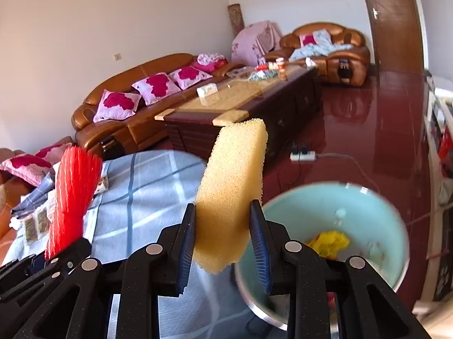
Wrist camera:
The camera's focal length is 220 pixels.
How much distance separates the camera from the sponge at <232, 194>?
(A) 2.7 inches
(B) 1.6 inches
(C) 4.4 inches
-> C
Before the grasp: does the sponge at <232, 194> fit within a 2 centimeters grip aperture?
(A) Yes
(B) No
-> B
